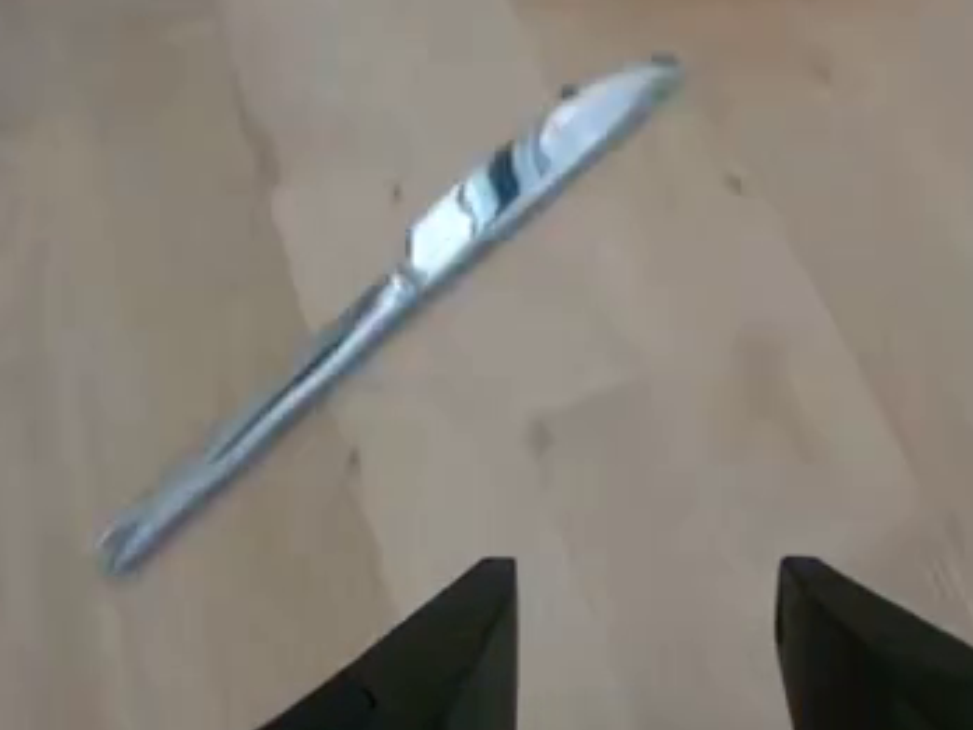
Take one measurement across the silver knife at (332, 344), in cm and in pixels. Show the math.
True size ≈ 22.2 cm
Edges: (99, 550), (659, 56)
Size in pixels = √((659 - 99)² + (550 - 56)²) = 747 px
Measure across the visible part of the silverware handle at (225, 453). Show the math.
True size ≈ 11.4 cm
Edges: (105, 565), (412, 280)
Size in pixels = √((412 - 105)² + (565 - 280)²) = 419 px
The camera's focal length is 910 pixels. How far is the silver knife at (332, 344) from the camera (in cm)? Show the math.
Depth = focal length · true size / size in pixels = 910 · 22.2 / 747 = 27.0 cm
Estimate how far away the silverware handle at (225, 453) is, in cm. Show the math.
Depth = focal length · true size / size in pixels = 910 · 11.4 / 419 = 24.8 cm
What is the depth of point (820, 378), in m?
0.251
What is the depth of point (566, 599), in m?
0.232
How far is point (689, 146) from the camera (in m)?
0.279
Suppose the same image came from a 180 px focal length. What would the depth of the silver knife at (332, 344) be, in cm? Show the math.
Depth = focal length · true size / size in pixels = 180 · 22.2 / 747 = 5.3 cm
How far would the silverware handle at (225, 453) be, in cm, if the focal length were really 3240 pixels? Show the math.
Depth = focal length · true size / size in pixels = 3240 · 11.4 / 419 = 88.2 cm
